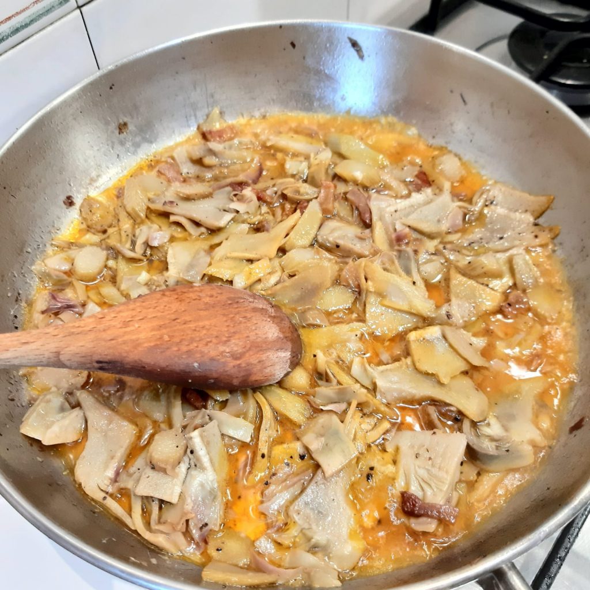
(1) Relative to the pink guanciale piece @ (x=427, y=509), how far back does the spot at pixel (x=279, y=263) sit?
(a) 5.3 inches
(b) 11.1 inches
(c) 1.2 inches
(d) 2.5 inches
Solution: (d)
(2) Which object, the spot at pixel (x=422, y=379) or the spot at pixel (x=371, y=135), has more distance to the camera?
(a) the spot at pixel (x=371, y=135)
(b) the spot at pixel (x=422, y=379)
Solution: (a)
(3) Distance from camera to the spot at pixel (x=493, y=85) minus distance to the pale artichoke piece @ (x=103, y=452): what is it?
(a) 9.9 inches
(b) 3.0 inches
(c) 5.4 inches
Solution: (b)
